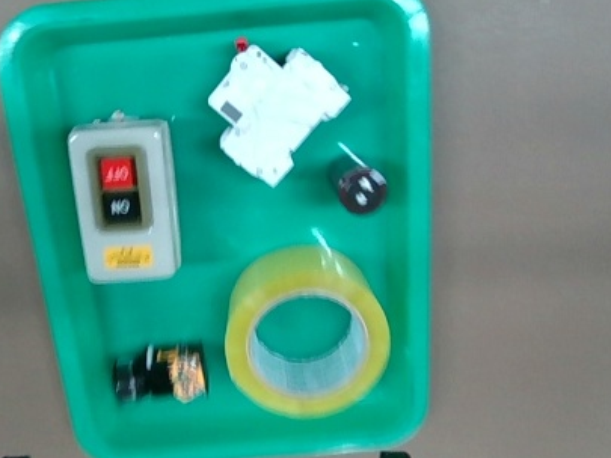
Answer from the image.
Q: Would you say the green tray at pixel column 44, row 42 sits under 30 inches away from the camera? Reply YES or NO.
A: YES
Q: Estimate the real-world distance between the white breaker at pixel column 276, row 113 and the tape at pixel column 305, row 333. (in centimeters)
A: about 17.4 centimeters
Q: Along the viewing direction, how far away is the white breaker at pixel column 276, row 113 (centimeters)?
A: about 35.9 centimeters
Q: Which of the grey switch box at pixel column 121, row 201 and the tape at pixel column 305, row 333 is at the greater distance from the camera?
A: the tape
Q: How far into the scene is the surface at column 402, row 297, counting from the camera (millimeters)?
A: about 423 millimeters
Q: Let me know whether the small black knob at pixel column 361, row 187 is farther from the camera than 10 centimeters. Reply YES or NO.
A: YES
